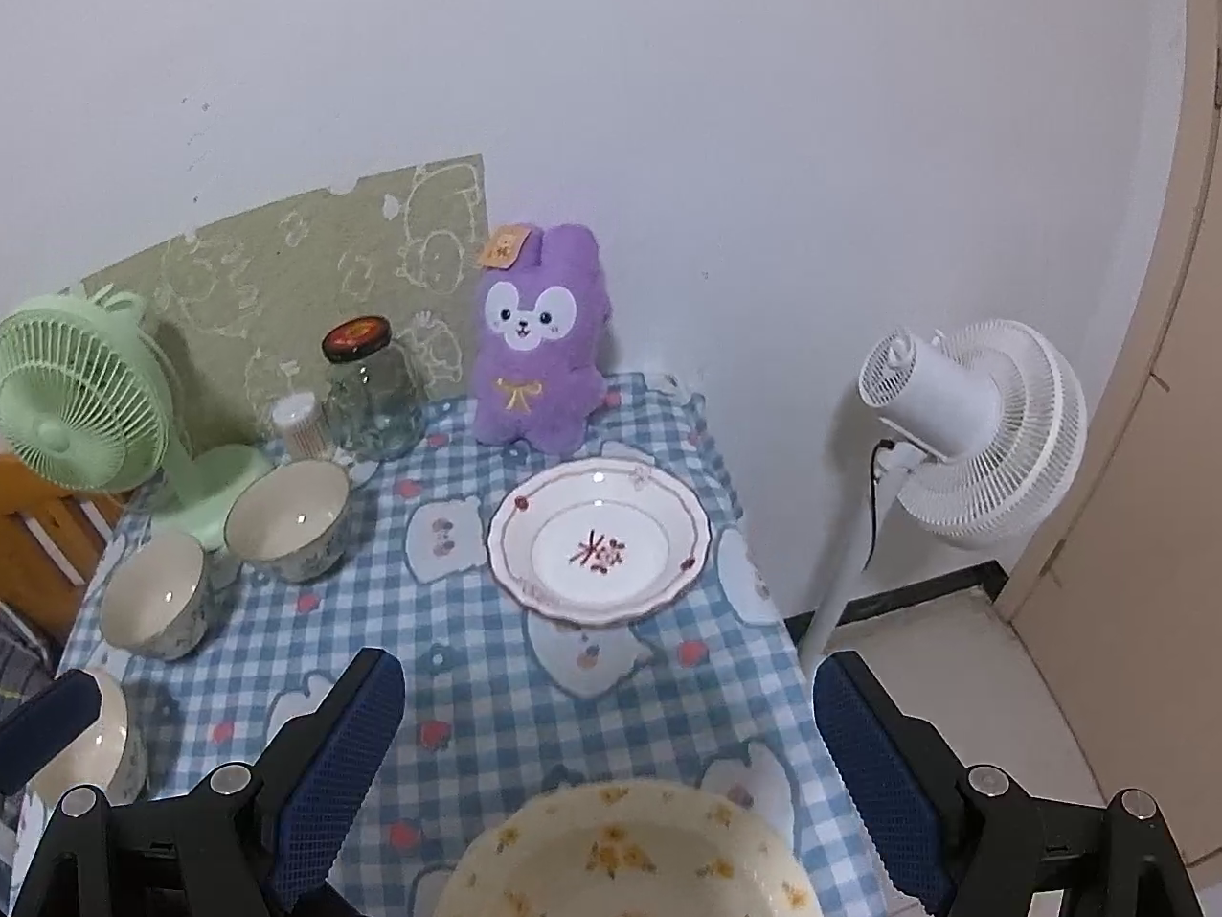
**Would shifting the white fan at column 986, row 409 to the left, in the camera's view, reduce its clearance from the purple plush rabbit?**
Yes

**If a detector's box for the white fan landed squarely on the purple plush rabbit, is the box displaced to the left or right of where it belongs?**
Left

